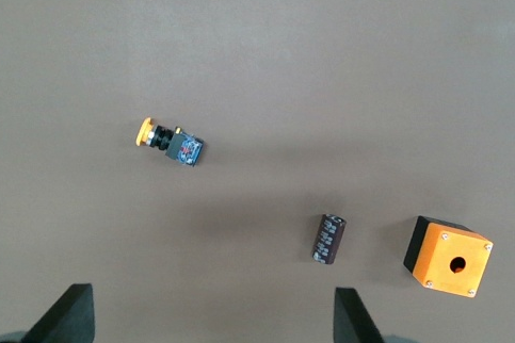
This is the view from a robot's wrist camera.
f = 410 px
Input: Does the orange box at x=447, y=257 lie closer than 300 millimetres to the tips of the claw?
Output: nope
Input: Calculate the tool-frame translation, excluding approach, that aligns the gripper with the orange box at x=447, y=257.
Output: right: 267 millimetres, down: 117 millimetres
